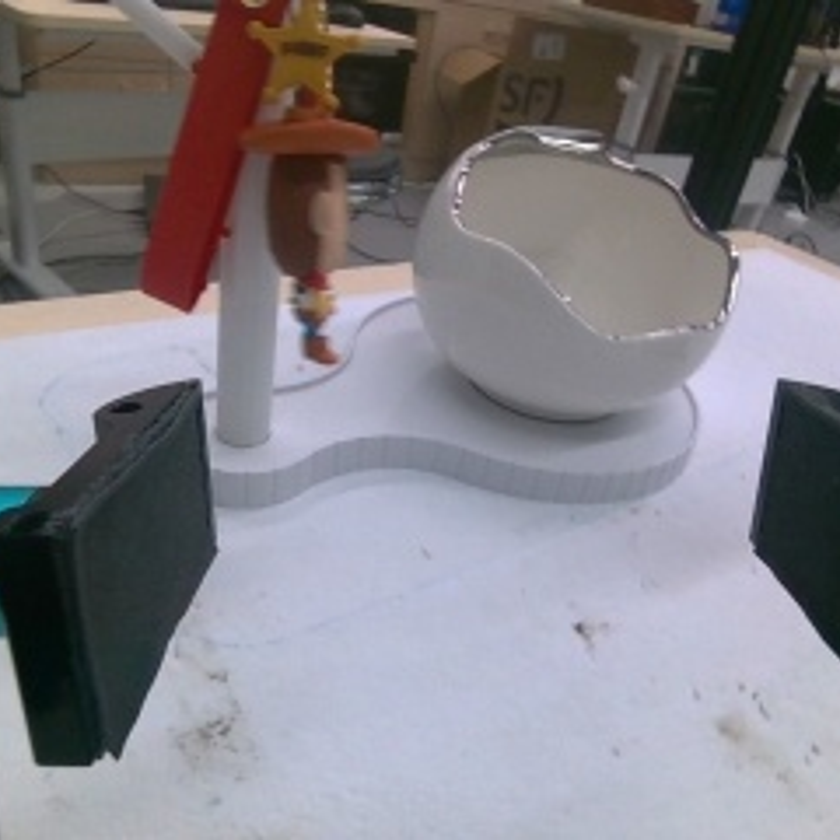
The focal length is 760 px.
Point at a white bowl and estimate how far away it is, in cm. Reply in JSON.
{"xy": [579, 278], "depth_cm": 37.4}
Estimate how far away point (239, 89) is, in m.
0.21
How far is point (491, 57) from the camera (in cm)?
242.1
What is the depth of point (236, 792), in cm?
18.3
